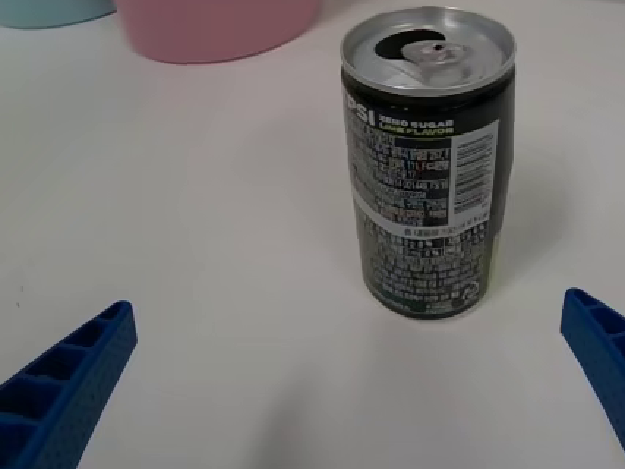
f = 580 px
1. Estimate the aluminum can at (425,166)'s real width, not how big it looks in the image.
0.053 m
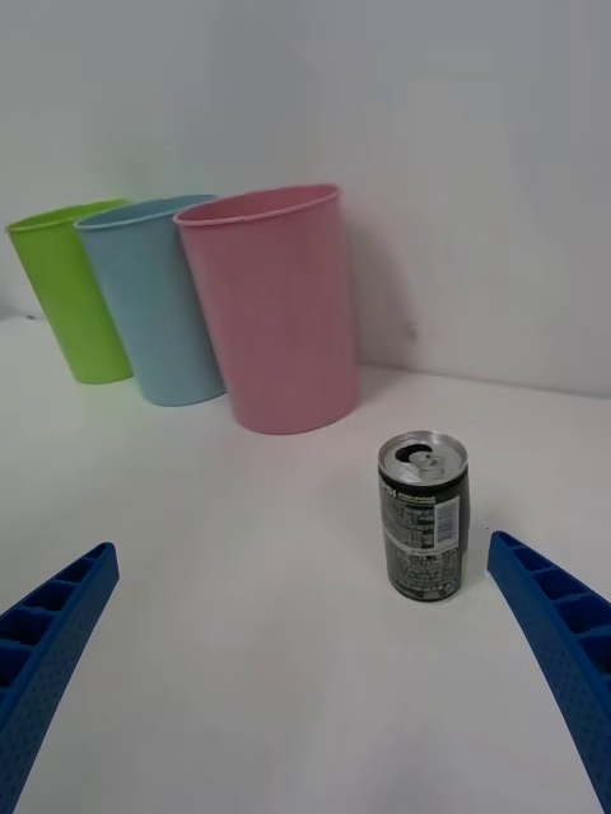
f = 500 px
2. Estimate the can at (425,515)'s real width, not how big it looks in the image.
0.054 m
